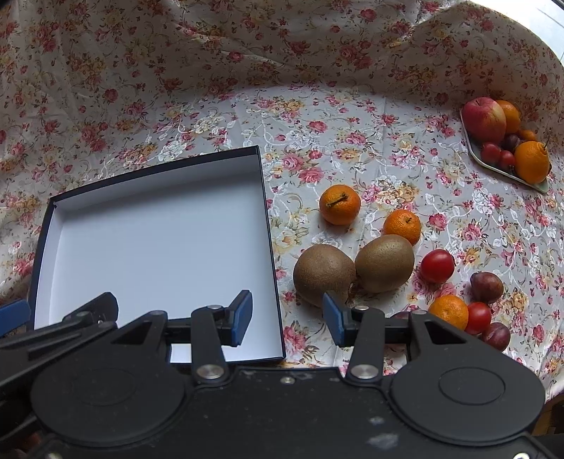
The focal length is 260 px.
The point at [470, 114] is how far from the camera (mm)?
303 mm.
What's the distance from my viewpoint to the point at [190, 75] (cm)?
38.0 cm.
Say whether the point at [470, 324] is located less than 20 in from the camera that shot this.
Yes.
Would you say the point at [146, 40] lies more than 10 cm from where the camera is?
Yes.
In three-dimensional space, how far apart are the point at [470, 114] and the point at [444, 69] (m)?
0.094 m.
